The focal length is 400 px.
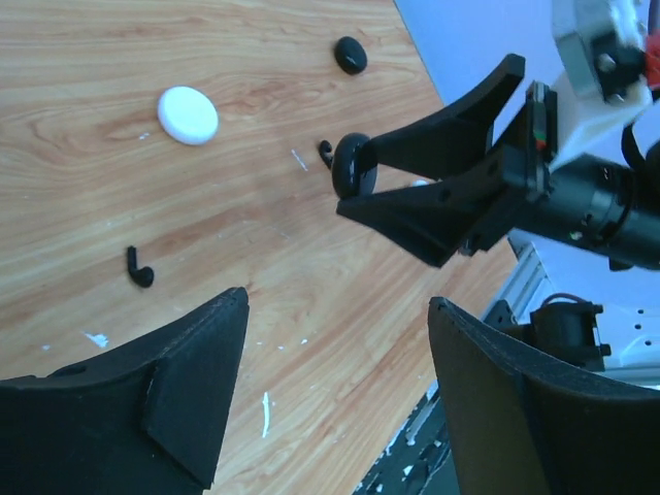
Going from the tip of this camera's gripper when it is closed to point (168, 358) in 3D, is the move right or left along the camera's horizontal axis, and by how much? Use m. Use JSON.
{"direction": "left", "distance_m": 0.034}

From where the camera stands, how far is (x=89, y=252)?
0.884 feet

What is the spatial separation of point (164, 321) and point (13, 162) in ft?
0.459

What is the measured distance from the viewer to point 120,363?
79 mm

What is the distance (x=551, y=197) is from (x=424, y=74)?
520mm

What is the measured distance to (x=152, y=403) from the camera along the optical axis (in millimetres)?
76

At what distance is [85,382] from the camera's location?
62 millimetres

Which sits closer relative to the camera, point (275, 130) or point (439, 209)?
point (439, 209)

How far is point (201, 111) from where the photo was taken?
13.24 inches

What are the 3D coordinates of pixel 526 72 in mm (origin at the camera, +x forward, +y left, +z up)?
(675, -322, 302)

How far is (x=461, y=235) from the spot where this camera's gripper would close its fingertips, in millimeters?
125

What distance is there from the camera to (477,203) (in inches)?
8.48

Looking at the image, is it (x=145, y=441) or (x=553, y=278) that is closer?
(x=145, y=441)

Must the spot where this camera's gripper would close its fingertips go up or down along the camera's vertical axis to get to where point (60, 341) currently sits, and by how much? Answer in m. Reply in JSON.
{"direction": "down", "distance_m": 0.037}

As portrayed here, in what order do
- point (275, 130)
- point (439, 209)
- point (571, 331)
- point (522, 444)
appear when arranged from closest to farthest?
point (522, 444) → point (439, 209) → point (275, 130) → point (571, 331)

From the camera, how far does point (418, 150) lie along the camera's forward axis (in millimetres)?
282

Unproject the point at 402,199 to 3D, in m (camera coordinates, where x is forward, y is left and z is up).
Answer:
(0.243, -0.040, 0.031)

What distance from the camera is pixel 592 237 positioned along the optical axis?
23.7 centimetres

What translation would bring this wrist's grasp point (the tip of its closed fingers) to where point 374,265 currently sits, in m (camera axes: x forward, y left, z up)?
(0.309, -0.044, 0.002)

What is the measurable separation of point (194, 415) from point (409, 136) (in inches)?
9.01

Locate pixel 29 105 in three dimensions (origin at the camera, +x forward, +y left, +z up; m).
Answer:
(0.269, 0.208, 0.098)

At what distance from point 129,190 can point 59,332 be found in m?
0.110

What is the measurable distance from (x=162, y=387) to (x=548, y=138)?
0.679 ft

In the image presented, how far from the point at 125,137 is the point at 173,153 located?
0.037 meters

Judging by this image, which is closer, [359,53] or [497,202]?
[497,202]

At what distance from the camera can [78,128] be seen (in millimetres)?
286

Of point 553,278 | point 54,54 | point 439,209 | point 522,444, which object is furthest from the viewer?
point 553,278
